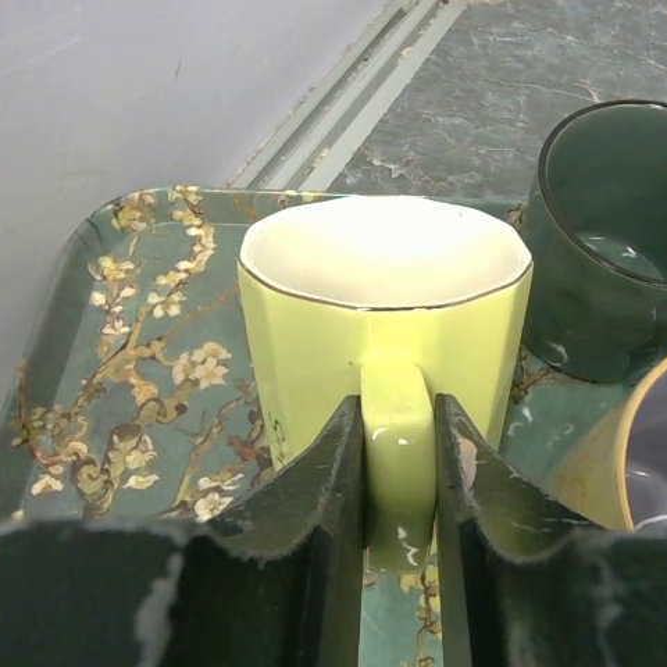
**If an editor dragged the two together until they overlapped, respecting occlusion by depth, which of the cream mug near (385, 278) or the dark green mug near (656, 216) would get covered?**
the dark green mug

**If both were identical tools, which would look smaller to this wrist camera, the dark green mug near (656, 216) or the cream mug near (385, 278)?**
the dark green mug

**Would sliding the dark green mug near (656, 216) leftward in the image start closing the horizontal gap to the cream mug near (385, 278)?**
yes

